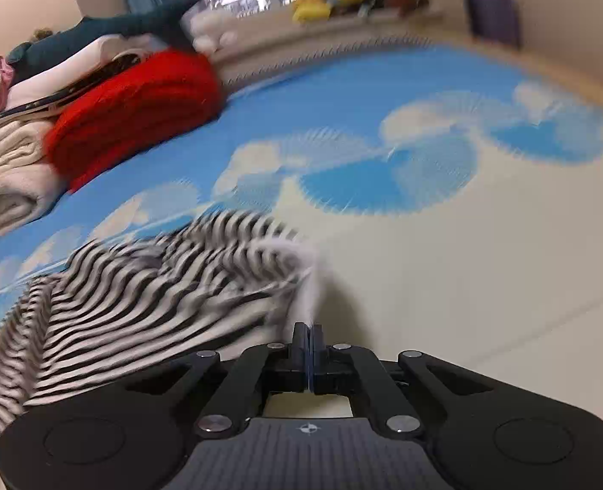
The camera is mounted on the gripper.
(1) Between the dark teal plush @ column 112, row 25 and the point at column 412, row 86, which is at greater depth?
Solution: The dark teal plush @ column 112, row 25 lies farther out.
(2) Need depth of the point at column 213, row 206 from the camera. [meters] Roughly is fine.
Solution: Approximately 0.44 meters.
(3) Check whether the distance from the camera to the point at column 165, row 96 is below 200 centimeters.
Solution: yes
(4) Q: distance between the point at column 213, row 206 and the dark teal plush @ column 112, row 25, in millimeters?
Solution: About 864 millimeters apart.
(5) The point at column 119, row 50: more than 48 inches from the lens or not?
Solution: no
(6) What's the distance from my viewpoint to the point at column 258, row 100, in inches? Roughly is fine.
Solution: Around 32 inches.
